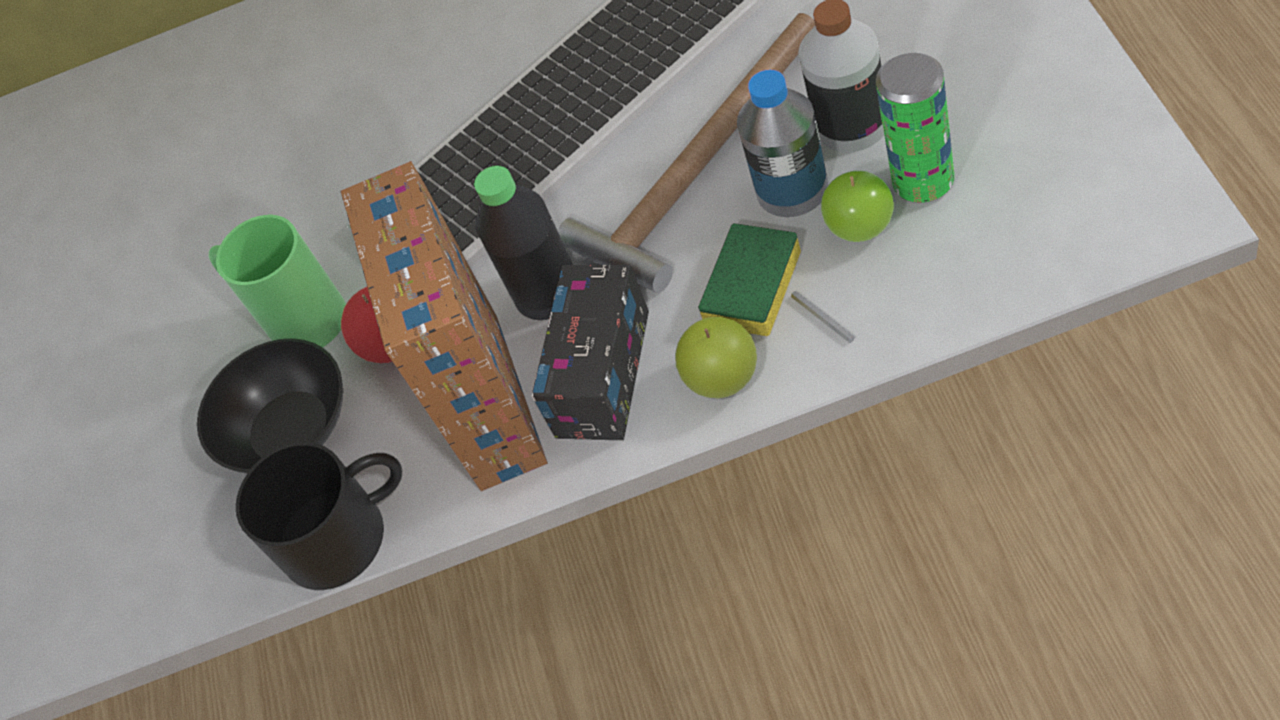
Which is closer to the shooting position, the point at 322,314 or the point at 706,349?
the point at 706,349

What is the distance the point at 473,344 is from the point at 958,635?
100.4 centimetres

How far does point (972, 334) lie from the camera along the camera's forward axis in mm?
1222

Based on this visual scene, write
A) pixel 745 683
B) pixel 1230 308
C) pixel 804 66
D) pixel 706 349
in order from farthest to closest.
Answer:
pixel 1230 308, pixel 745 683, pixel 804 66, pixel 706 349

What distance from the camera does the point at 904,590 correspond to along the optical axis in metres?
1.940

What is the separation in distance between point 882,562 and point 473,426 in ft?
3.042

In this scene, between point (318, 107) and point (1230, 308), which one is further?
point (1230, 308)

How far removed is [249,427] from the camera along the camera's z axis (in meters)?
1.336

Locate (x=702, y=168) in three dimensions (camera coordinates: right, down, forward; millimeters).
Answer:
(56, -171, 1369)

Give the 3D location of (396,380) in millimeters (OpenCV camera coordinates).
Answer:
(-212, 18, 1334)

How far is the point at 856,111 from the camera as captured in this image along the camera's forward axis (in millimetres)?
1310

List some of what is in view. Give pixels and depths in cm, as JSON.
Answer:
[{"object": "box", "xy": [591, 352], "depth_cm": 121.4}, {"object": "can", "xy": [916, 126], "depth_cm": 121.9}]

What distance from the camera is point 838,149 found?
135.3cm

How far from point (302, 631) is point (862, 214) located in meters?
1.184

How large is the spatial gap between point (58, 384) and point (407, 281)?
496mm

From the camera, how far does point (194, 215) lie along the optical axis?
1.504m

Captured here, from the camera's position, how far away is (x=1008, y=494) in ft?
6.490

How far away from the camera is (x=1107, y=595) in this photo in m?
1.875
